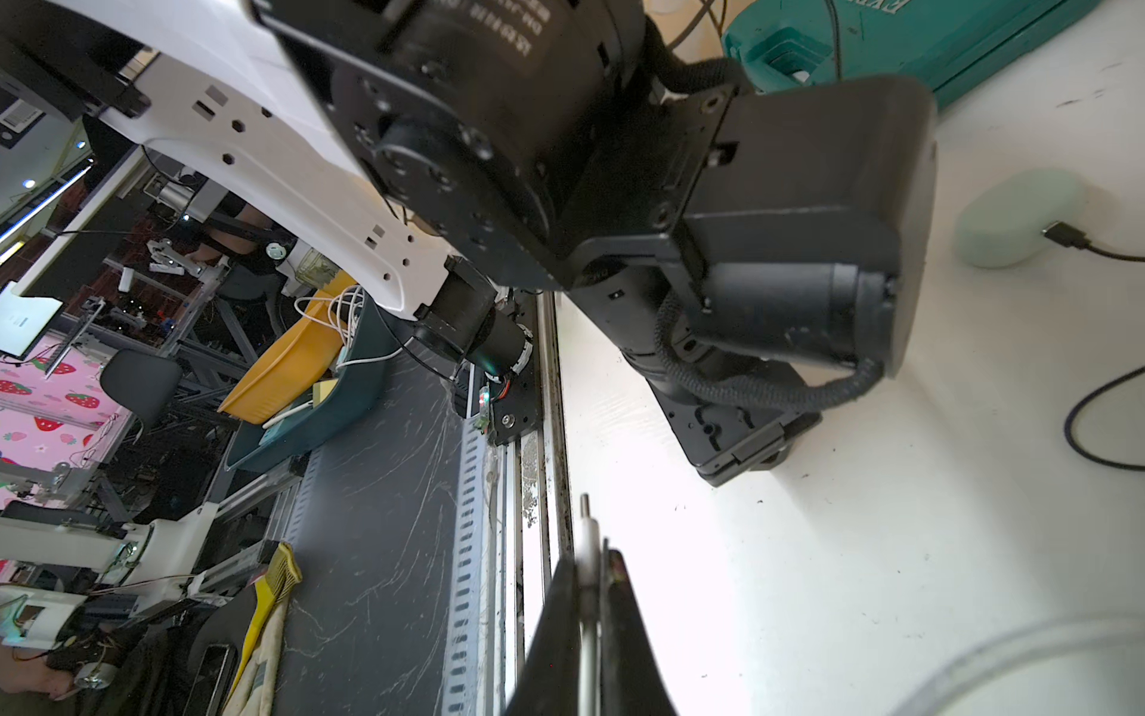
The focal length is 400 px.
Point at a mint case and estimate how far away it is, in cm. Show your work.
Location: (1015, 216)
Edge pixels: (1000, 182), (1039, 254)
Span in pixels = √((1039 - 1000)² + (254 - 182)²) = 82 px
Actual span ≈ 5.4 cm
Depth = focal length × actual span / span in pixels = 400 × 5.4 / 82 = 26.3 cm
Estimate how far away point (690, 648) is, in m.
0.249
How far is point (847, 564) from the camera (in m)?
0.224
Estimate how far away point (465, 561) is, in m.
0.380
